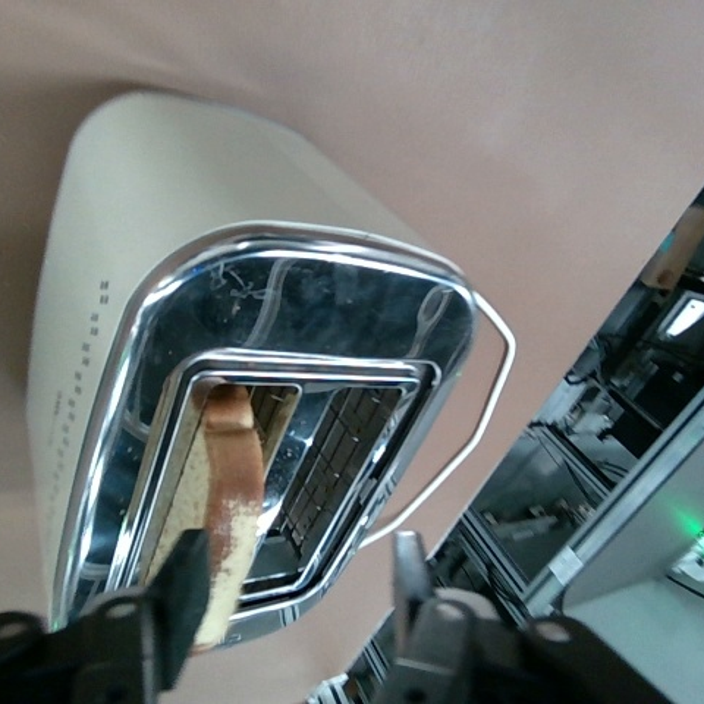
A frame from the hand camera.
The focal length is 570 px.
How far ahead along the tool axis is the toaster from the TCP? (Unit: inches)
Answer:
0.7
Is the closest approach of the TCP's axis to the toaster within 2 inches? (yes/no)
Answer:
no
